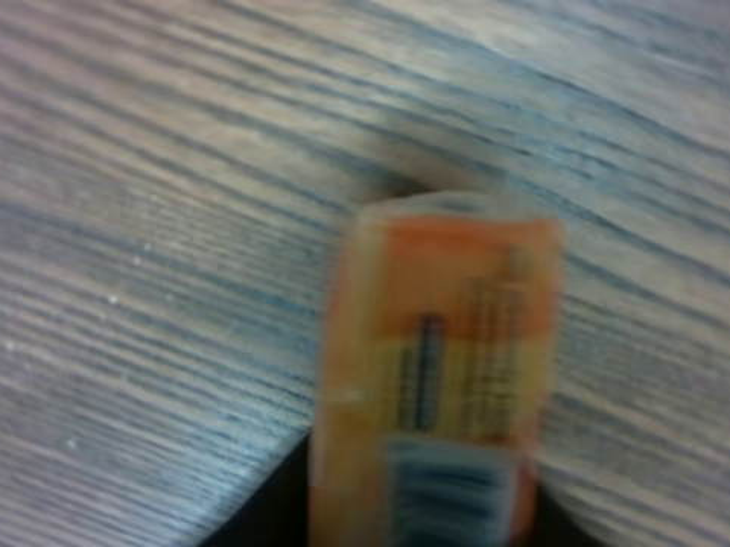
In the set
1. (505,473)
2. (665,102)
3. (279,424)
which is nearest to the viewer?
(505,473)

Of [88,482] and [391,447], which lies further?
[88,482]

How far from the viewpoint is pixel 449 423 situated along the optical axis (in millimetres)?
60

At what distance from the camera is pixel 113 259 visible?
0.116 m

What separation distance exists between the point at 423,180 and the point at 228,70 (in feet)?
0.154

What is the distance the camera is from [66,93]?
112 millimetres

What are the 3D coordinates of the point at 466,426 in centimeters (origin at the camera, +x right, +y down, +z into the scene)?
(1.2, 1.9, 6.0)

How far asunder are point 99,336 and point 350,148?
2.84 inches

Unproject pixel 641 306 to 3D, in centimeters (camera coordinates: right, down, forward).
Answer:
(5.9, 0.7, 10.1)

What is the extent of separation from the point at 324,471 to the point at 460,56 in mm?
82

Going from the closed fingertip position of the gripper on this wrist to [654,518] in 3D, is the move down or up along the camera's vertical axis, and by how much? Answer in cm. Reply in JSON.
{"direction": "down", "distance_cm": 2.2}

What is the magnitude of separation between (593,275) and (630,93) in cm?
3.8

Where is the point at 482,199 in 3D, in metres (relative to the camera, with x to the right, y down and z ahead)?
(0.025, -0.016, 0.102)

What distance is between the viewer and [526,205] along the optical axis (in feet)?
0.332

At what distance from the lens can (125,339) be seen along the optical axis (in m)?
0.118

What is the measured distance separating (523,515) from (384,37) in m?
0.090

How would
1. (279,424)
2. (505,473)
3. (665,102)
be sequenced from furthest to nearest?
1. (279,424)
2. (665,102)
3. (505,473)

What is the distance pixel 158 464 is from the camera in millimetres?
121

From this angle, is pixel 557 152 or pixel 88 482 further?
pixel 88 482

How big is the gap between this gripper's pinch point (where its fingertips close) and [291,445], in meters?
0.033

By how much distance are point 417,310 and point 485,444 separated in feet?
0.061

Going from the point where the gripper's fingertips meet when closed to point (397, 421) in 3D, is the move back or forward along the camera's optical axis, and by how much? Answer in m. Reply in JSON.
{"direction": "back", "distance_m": 0.034}

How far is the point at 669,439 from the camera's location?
0.104 meters

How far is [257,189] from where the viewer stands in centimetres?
10.9

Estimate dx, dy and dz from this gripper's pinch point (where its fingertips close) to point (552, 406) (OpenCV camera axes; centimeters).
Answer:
(3.4, -0.5, 1.2)

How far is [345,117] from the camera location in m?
0.104
